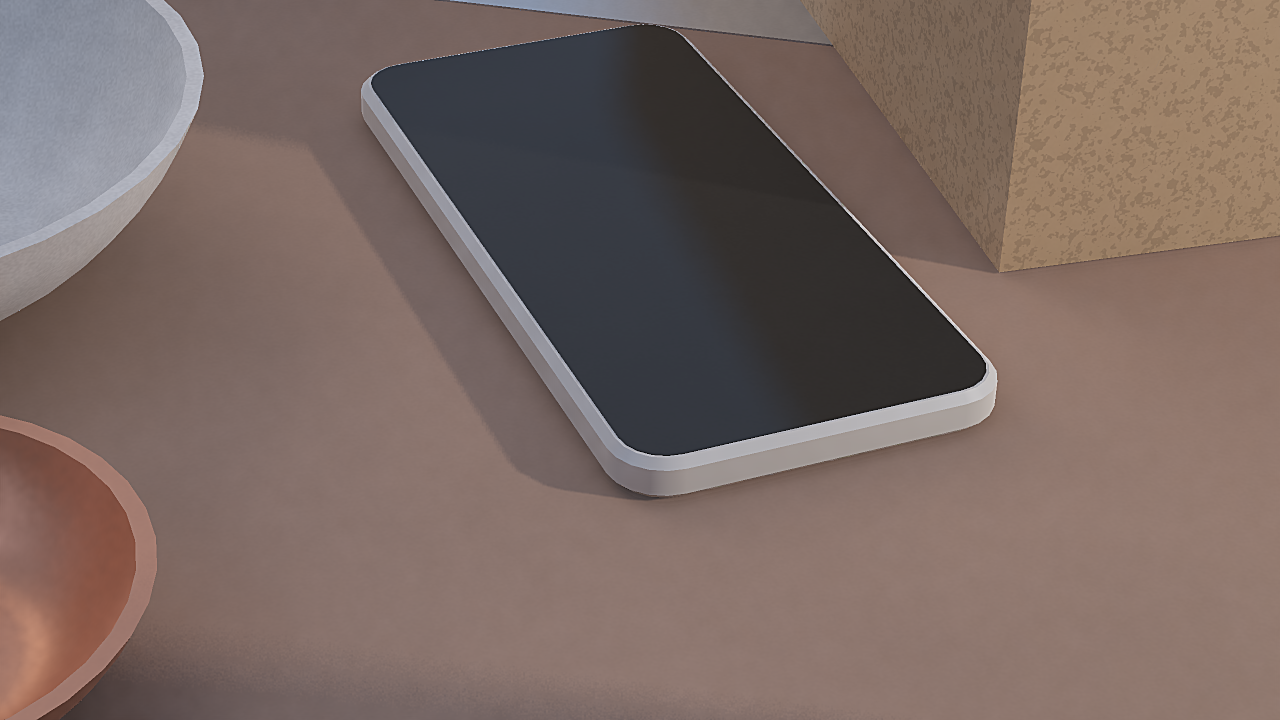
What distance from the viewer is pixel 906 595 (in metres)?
0.41

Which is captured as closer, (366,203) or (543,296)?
(543,296)

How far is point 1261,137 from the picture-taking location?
492 millimetres

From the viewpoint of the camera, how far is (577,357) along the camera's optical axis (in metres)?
0.45

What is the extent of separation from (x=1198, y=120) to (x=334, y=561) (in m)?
0.18

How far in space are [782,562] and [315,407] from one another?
0.286 ft

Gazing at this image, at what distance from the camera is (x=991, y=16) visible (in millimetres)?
480

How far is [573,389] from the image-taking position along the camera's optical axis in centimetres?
44.5

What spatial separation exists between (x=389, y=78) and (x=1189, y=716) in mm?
222

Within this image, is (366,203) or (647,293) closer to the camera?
(647,293)

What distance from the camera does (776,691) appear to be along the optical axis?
15.51 inches

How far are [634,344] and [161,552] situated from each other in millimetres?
89

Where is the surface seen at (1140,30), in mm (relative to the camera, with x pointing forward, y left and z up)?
(471, -89, 58)

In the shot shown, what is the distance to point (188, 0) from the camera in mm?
578

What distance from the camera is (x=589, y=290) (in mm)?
469

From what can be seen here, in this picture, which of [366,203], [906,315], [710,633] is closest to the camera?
[710,633]

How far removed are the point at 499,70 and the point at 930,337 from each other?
0.12m

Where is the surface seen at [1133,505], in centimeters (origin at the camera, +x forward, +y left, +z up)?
(43.4, -8.1, -2.4)

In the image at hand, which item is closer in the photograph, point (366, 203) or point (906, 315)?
point (906, 315)

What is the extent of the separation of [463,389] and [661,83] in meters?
0.10

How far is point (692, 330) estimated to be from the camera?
0.46 m

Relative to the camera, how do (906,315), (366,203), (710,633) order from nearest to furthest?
1. (710,633)
2. (906,315)
3. (366,203)

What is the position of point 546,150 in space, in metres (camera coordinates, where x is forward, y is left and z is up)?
(0.510, 0.018, 0.040)
